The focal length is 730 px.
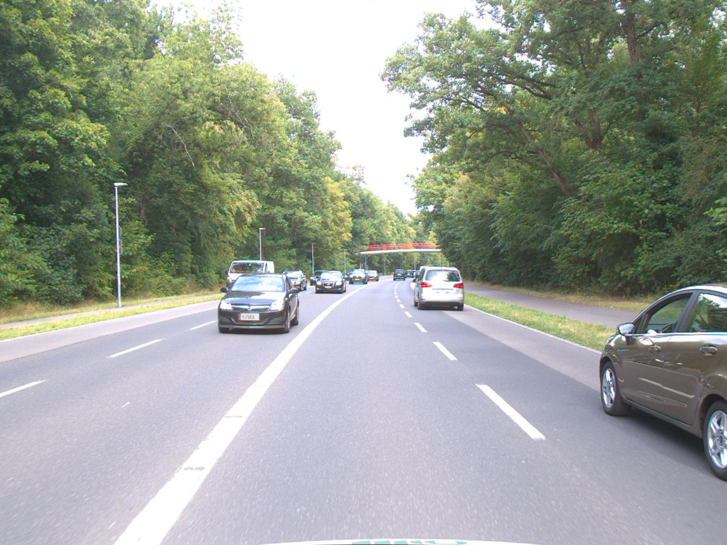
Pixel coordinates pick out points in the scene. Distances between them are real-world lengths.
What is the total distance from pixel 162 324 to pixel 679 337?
55.3 feet

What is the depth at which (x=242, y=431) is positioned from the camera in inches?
280

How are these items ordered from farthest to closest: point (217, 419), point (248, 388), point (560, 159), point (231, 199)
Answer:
point (231, 199), point (560, 159), point (248, 388), point (217, 419)

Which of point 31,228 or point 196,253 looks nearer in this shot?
point 31,228

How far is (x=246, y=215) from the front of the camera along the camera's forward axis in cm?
5751

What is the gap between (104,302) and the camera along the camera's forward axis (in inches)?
1463

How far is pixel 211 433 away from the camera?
6992mm

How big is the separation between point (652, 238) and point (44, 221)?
85.9 feet

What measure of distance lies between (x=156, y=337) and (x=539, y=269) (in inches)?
1474

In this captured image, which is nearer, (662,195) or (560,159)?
(662,195)

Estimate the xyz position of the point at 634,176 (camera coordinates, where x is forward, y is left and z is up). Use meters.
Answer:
(31.85, -11.83, 4.00)

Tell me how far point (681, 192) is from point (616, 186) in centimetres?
242

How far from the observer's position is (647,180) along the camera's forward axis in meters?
29.8

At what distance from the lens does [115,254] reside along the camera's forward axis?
37563mm

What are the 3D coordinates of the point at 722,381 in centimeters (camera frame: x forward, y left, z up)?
(565, -277, -80)

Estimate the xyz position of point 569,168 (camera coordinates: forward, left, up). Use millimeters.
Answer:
(42411, -11927, 5774)

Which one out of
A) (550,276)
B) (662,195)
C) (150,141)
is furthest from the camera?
(550,276)

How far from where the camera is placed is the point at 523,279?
55.5m

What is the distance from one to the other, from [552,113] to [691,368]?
28986mm

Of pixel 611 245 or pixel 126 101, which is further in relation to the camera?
pixel 126 101

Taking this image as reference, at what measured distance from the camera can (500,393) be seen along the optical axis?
30.5 ft

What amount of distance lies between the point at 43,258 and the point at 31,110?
5.85 m

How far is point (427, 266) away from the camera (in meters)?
30.5
